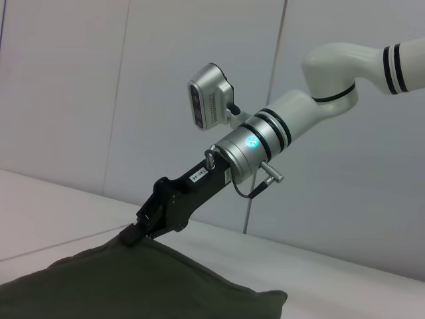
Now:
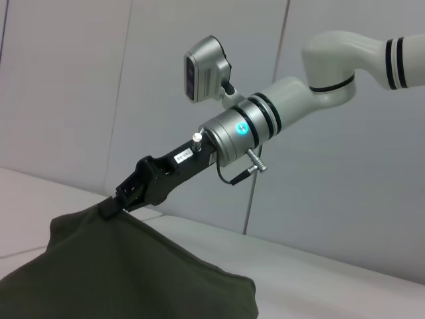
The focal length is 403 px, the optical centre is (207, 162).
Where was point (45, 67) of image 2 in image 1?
[43, 68]
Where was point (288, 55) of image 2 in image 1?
[287, 53]
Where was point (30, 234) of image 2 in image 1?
[31, 237]
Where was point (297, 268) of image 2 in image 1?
[298, 267]
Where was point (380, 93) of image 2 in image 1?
[379, 90]
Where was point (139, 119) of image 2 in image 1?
[138, 119]
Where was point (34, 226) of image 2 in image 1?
[35, 228]
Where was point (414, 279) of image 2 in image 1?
[416, 276]
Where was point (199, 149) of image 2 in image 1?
moved
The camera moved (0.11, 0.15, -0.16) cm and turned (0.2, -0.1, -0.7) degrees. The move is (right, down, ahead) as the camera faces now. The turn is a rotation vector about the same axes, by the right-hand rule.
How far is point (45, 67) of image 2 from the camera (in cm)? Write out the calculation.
Match in image 1: (43, 68)
Lens distortion: small
Corrected for the turn = (43, 68) rotated by (-0.2, 0.1, 0.7) degrees = (45, 68)
Shift in y = 68 − 67 = 1 px, too small to triangulate
Depth ≈ 105.1 cm
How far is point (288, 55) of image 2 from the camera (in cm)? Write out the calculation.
Match in image 1: (287, 53)
Lens distortion: small
Corrected for the turn = (287, 53) rotated by (-0.2, 0.1, 0.7) degrees = (289, 55)
Shift in x = 289 − 288 = 1 px, too small to triangulate
Depth ≈ 83.4 cm
